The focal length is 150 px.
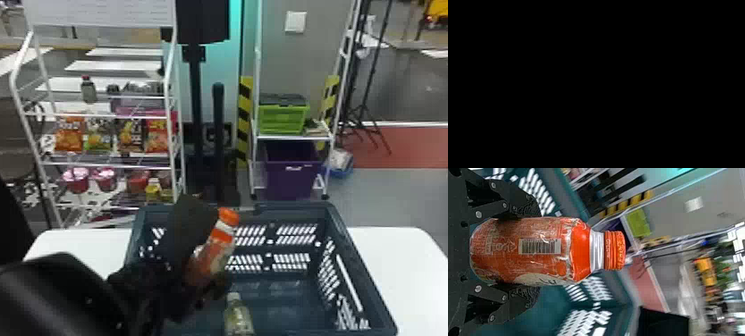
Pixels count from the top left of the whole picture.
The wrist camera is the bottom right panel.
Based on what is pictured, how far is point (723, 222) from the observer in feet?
5.434

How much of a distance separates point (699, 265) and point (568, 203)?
160.76 inches

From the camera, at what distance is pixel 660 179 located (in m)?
1.743

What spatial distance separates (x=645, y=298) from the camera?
9.695 feet

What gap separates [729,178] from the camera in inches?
57.52

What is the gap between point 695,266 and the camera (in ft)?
11.814

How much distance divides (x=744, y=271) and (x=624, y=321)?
3999mm

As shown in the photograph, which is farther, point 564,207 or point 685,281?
point 685,281

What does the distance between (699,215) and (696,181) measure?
0.440 meters

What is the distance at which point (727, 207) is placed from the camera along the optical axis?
157.2 cm

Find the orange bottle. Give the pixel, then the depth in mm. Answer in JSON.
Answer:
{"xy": [535, 250], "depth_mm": 129}

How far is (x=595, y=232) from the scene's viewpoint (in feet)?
0.487

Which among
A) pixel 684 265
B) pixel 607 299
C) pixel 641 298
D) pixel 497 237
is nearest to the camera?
pixel 497 237

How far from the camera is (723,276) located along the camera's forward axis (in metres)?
3.287

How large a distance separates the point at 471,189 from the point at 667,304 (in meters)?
3.855

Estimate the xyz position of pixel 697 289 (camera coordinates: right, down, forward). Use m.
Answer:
(2.368, 0.893, 3.519)

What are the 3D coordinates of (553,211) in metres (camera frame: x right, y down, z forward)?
(-0.100, -0.092, 0.353)

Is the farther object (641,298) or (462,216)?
(641,298)
